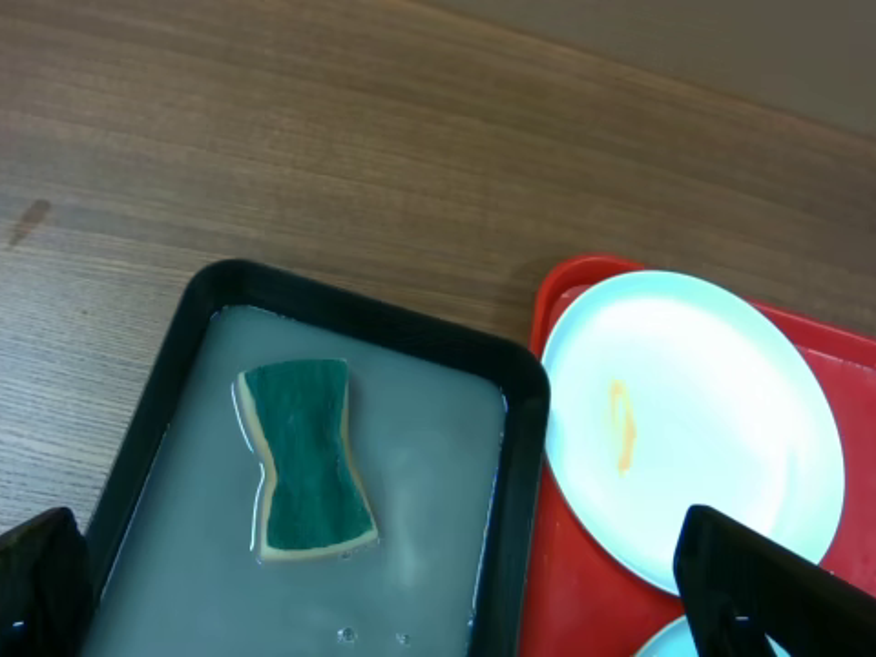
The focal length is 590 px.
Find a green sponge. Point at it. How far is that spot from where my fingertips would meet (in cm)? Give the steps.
Where the fingertips would meet: at (376, 539), depth ≈ 9.5 cm
Green sponge: at (314, 521), depth ≈ 26.6 cm
Ahead = object depth − fingertip depth = 26.6 − 9.5 = 17.1 cm
Right of the fingertips ≈ -2.9 cm
Down from the fingertips ≈ 5.2 cm
Total distance = √(ahead² + right² + down²) = √(17.1² + (-2.9)² + 5.2²) = 18.1 cm
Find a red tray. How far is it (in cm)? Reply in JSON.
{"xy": [594, 610], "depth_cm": 30.1}
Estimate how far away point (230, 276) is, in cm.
30.0
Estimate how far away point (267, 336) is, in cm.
32.1
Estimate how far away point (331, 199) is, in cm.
36.7
